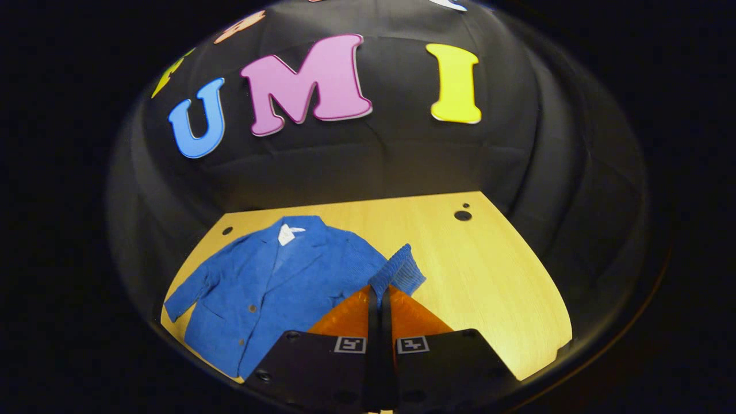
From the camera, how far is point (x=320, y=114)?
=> 414 mm
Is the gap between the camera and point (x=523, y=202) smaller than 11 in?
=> No
